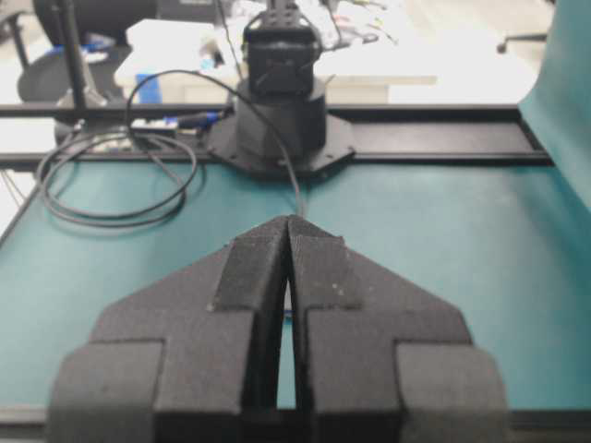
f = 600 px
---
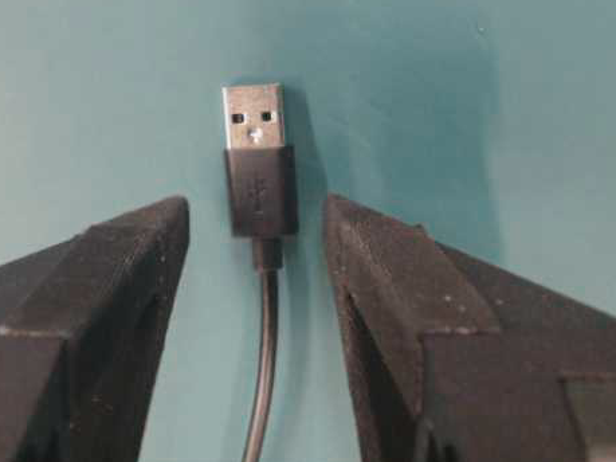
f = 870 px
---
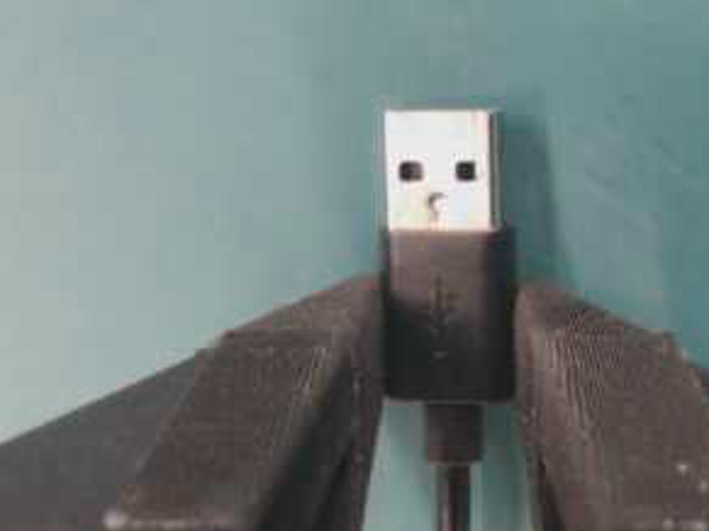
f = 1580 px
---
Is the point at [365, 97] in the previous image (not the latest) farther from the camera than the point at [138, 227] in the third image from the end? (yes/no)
No
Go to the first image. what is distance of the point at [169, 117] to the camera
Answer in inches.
Around 27.5 inches
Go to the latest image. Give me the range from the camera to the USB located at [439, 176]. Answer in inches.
Around 6.6 inches
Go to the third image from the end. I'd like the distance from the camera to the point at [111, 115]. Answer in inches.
Around 27.6 inches
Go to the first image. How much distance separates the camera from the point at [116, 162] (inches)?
Around 24.0 inches
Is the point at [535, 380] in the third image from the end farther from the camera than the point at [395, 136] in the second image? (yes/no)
Yes
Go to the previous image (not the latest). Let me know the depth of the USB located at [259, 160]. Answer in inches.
Around 6.6 inches
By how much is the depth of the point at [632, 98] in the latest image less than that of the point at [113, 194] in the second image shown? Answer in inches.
1.0 inches
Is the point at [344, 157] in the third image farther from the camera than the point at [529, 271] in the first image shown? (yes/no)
No
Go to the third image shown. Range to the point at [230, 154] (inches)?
Around 6.6 inches
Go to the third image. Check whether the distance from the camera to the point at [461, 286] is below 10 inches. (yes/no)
Yes
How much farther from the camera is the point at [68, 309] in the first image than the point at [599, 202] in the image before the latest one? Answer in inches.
10.5 inches
